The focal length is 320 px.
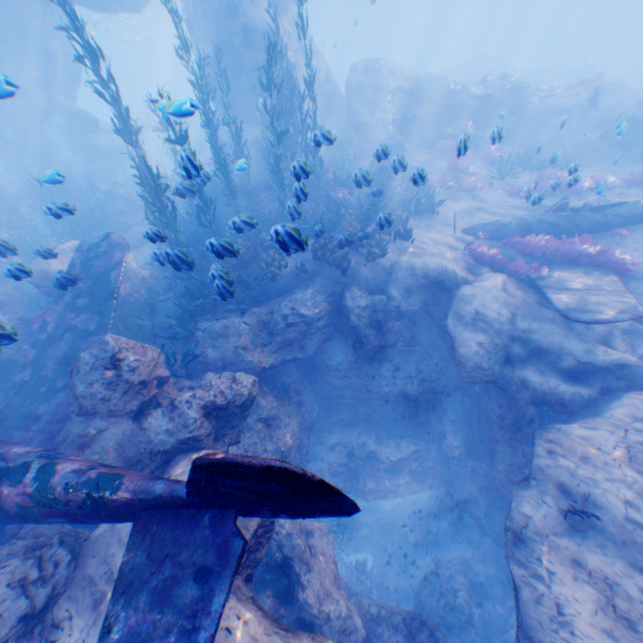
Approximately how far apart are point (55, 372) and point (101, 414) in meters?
2.92

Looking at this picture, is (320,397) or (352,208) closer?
(320,397)

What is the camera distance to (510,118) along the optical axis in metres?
21.2

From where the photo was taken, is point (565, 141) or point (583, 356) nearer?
point (583, 356)

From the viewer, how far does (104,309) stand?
8430 millimetres

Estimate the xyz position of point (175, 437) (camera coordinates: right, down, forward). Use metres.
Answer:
(-2.79, 2.21, 6.13)

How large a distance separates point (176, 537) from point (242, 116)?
23192 millimetres

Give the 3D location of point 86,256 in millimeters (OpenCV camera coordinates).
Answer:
(-6869, -1898, 9414)

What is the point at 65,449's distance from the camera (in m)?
5.98

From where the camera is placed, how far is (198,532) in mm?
3727

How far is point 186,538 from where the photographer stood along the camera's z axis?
372cm

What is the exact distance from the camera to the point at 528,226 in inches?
484

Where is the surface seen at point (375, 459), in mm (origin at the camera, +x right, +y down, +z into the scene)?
(2078, 5341, 12430)

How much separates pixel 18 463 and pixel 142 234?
1331 cm

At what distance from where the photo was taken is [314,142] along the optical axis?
25.5ft

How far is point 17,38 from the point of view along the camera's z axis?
19.3m

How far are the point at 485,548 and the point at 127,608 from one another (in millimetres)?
13941

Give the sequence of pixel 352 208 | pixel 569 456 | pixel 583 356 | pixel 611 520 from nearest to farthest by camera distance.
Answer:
pixel 611 520
pixel 569 456
pixel 583 356
pixel 352 208

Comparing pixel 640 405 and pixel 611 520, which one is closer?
pixel 611 520

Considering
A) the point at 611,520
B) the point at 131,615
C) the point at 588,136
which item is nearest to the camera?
the point at 131,615

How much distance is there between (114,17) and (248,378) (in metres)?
65.1

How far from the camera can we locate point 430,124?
2098 centimetres

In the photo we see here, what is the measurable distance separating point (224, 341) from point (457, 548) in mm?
15134
